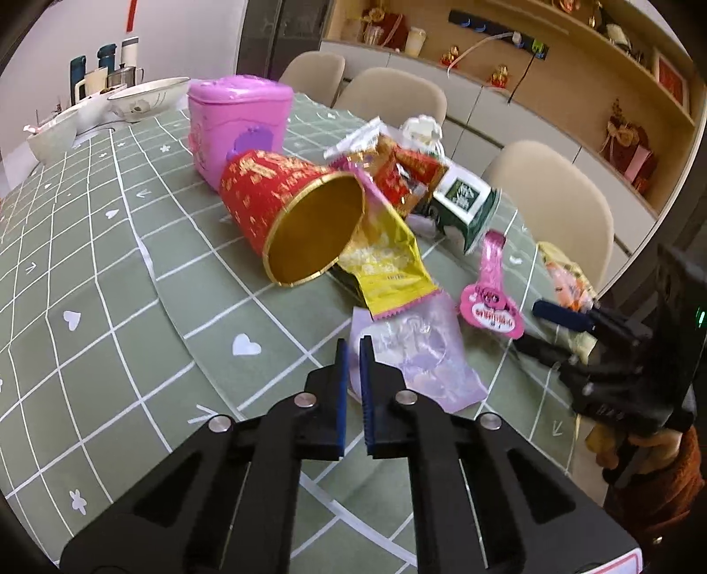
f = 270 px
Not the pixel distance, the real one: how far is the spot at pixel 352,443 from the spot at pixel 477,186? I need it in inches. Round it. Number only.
9
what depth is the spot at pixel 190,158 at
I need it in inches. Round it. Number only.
9
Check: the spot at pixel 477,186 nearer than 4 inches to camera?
No.
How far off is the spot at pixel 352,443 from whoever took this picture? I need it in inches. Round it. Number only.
4
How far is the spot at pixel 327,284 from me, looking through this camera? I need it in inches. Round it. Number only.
7
